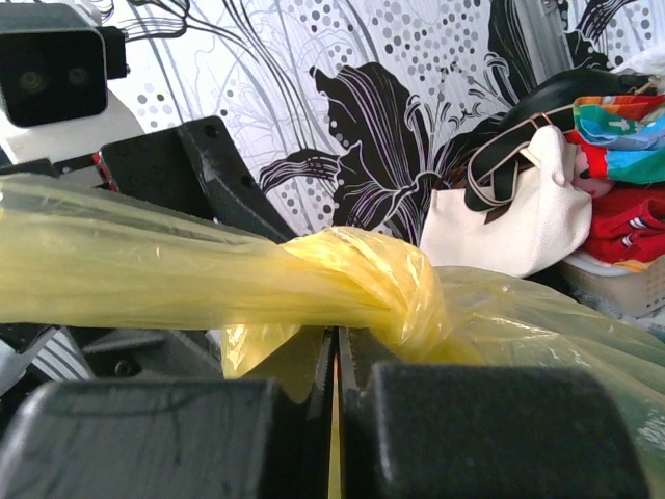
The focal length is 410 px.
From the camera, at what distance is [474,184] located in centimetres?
63.3

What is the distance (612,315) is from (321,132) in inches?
19.86

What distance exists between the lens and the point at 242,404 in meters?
0.033

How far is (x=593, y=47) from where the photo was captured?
2.159 feet

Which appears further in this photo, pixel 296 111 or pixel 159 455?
pixel 296 111

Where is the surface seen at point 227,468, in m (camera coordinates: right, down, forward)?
(-0.008, 0.016, 0.030)

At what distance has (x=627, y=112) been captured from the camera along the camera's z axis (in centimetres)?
56.6

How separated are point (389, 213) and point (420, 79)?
0.778 ft

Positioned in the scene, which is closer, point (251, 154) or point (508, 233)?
point (508, 233)

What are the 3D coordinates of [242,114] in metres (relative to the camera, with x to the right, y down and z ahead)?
(-0.143, -0.220, 0.630)

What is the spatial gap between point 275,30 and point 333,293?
2.032 feet

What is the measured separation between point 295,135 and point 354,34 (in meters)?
0.186

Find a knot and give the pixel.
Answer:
(387, 284)

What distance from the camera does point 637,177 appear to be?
0.504 m

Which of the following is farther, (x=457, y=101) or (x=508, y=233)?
(x=457, y=101)

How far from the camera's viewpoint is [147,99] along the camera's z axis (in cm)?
58.7

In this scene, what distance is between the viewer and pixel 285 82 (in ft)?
2.083

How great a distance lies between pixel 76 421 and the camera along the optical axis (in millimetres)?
32
